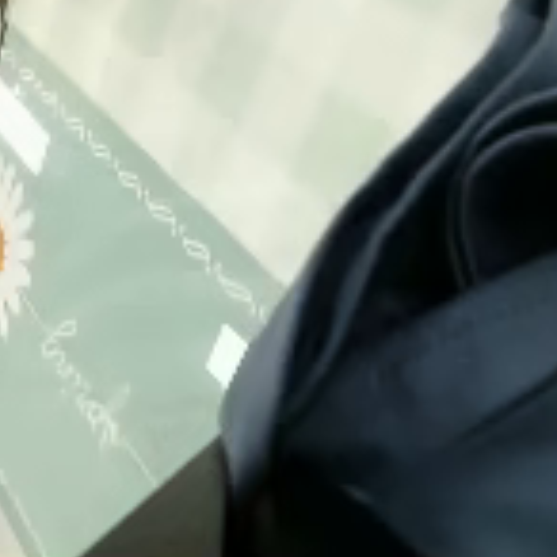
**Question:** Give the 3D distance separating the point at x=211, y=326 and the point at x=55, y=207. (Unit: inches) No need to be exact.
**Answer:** I get 7 in.

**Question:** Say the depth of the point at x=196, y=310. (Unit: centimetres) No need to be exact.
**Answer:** It's roughly 41 cm from the lens.

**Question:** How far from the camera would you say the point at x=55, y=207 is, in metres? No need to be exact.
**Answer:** Its depth is about 0.52 m.

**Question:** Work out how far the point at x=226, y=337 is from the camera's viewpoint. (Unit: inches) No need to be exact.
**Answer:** 15 in or so.

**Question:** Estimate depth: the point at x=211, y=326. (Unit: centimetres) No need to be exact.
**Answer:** Roughly 40 cm.

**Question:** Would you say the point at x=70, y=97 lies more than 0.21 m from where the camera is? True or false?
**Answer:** true

